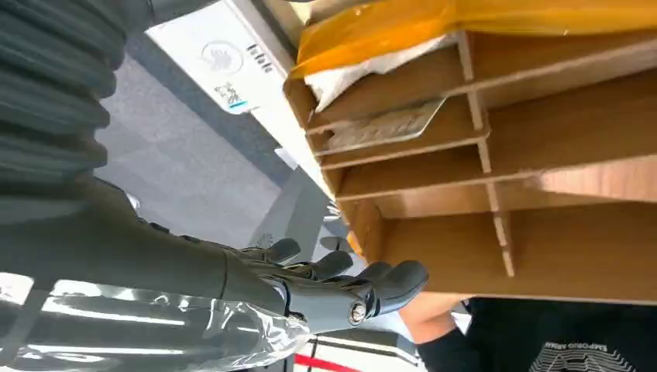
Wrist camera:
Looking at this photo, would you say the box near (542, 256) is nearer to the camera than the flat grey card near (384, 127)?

No

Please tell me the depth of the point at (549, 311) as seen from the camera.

~0.704 metres

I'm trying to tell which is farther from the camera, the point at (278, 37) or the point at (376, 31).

The point at (278, 37)

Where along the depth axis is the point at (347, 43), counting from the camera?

~0.178 metres

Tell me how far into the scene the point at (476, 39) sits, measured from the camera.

~0.168 metres

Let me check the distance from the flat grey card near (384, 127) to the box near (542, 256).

~0.144 metres

